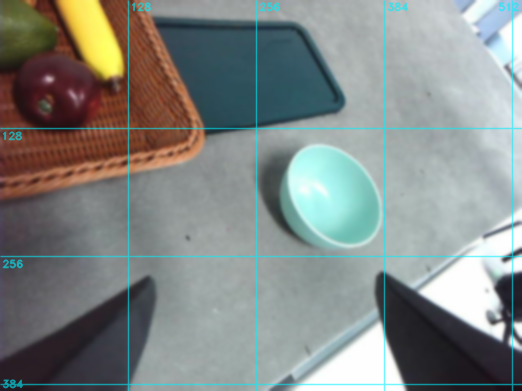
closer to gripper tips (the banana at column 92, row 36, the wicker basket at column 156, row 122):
wicker basket
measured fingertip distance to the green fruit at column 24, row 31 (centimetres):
32
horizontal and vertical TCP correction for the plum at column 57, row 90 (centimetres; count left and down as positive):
16, -5
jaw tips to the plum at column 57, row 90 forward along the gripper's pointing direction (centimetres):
19
